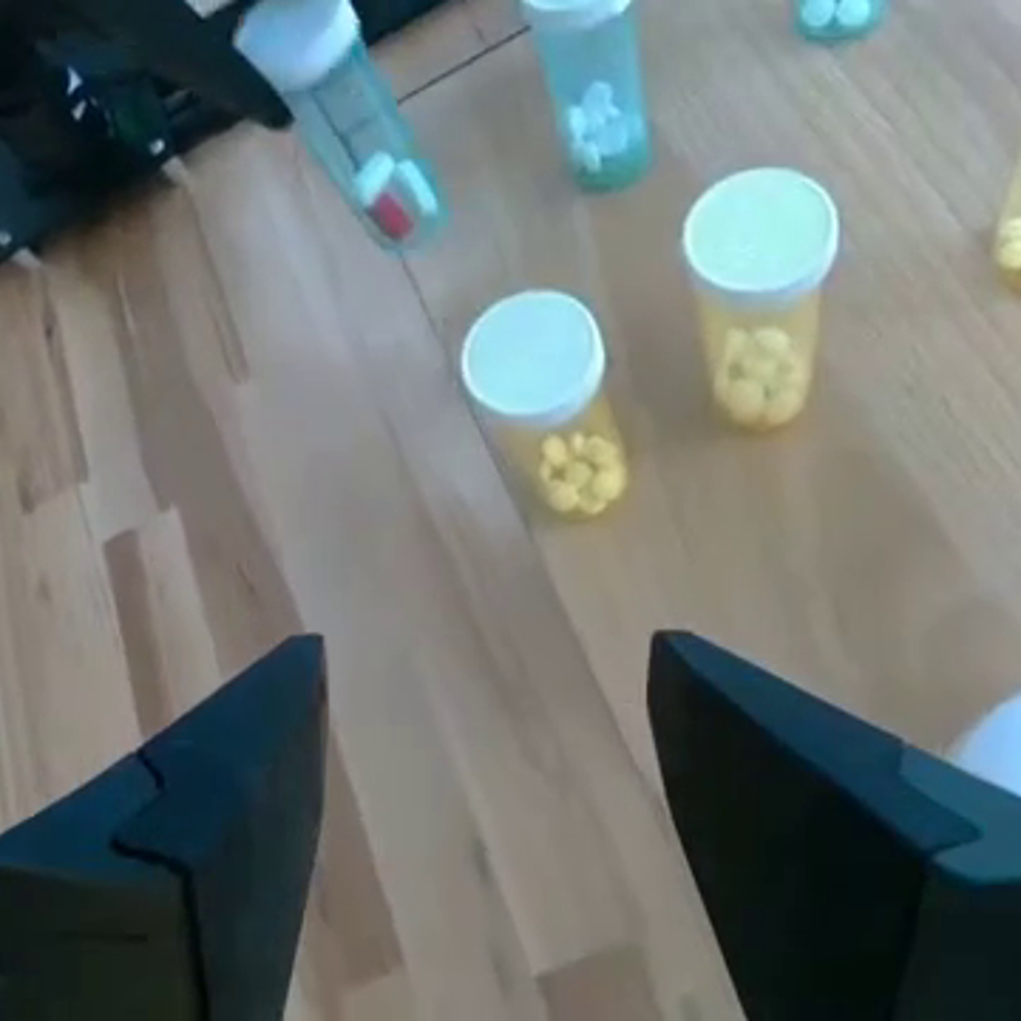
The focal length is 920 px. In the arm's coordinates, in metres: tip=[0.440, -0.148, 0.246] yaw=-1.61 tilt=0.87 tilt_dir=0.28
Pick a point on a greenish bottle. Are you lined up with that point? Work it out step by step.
Greenish bottle: pixel (361, 143)
Going straight down, the gripper lands at: (692, 855)
Gap right in the picture ≈ -0.045 m
Gap up in the picture ≈ 0.157 m
Picture right, in the arm's axes = (cos(yaw), sin(yaw)) = (cos(-1.61), sin(-1.61)) = (-0.039, -0.999)
Picture up, in the arm's axes = (-sin(yaw), cos(yaw)) = (0.999, -0.039)
Move = gap right * picture right + gap up * picture up = -0.045 * (-0.039, -0.999) + 0.157 * (0.999, -0.039) = (0.159, 0.039) m
New position = tip + move = (0.440, -0.148) + (0.159, 0.039) = (0.599, -0.109) m
Length of the move = sqrt(0.159^2 + 0.039^2) = 0.164 m
Lined up (within 0.02 m)? 0.164 >= 0.02, so no
